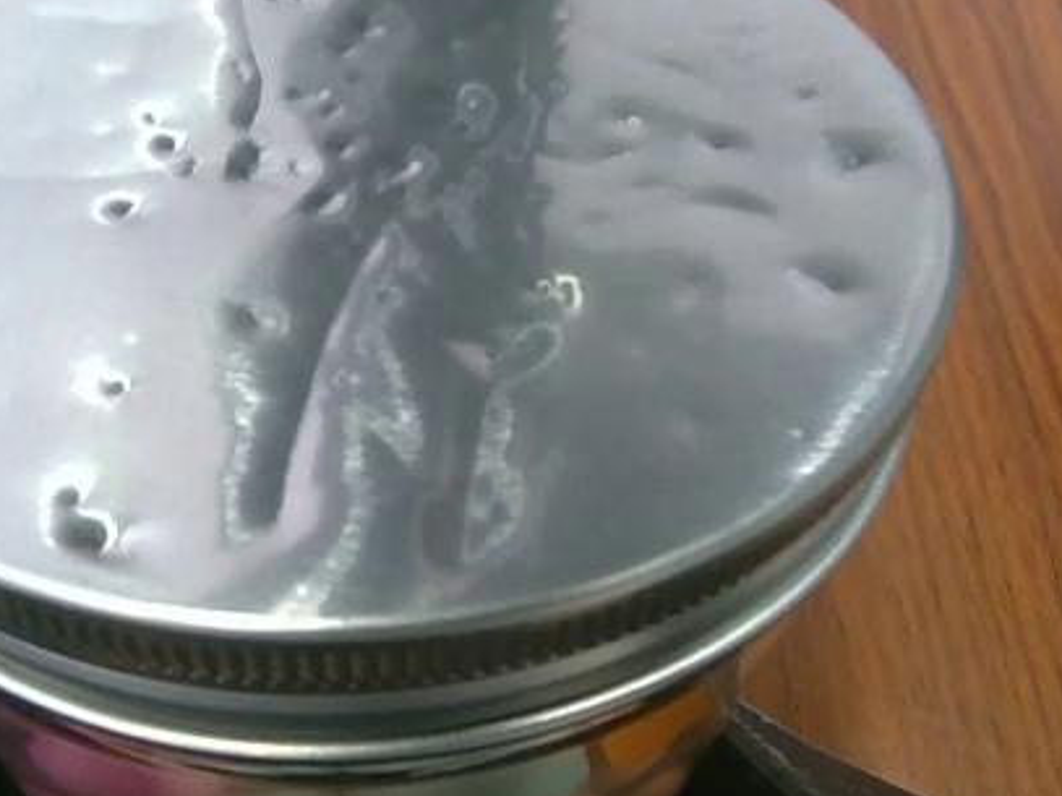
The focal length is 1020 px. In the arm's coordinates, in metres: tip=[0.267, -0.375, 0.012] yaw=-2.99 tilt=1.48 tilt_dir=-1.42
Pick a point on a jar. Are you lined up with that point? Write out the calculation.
Jar: pixel (330, 335)
Going straight down, the gripper lands at: (362, 692)
Error right in the image ≈ 0.003 m
Error up in the image ≈ -0.024 m, ignoring height (the point only appears above the landing spot because of the viewpoint)
Image right, in the arm's axes = (cos(yaw), sin(yaw)) = (cos(-2.99), sin(-2.99)) = (-0.989, -0.151)
Image up, in the arm's axes = (-sin(yaw), cos(yaw)) = (0.151, -0.989)
Move = error right * image right + error up * image up = 0.003 * (-0.989, -0.151) + (-0.024) * (0.151, -0.989) = (-0.007, 0.023) m
Goal = tip + move = (0.267, -0.375) + (-0.007, 0.023) = (0.260, -0.352) m
Distance to move = sqrt((-0.007)^2 + 0.023^2) = 0.024 m
Lined up (within 0.02 m)? 0.024 >= 0.02, so no
